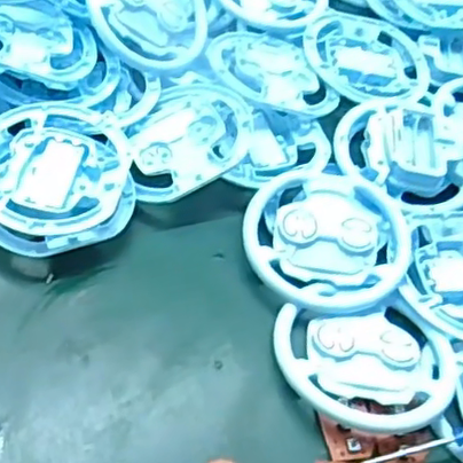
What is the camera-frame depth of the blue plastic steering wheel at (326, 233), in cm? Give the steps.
Opposite edges: (242, 242), (411, 242)
Physical size across the view ≈ 11.0 cm
Apparent size = 411 − 242 = 169 px
Focal length ≈ 710 px
Distance = focal length × physical size ÷ apparent size = 710 × 11.0 ÷ 169 = 46.2 cm
